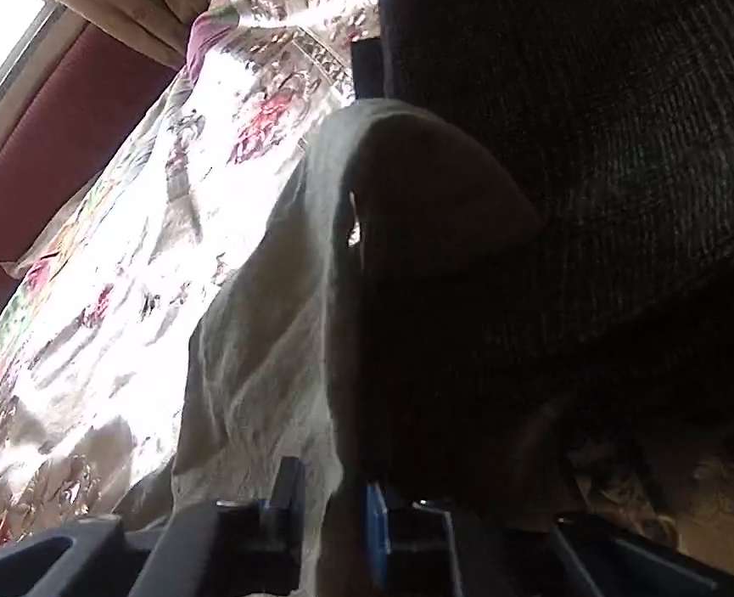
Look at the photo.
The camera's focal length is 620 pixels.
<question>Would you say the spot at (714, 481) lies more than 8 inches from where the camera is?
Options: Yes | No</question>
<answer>No</answer>
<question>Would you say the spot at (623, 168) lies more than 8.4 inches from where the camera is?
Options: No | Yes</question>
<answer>No</answer>
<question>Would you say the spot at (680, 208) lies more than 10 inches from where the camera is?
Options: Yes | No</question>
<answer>No</answer>
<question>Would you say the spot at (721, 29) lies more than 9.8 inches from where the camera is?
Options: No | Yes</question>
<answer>No</answer>
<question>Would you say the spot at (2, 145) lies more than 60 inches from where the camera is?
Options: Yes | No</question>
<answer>Yes</answer>
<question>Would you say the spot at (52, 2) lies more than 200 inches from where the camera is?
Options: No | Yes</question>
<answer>No</answer>
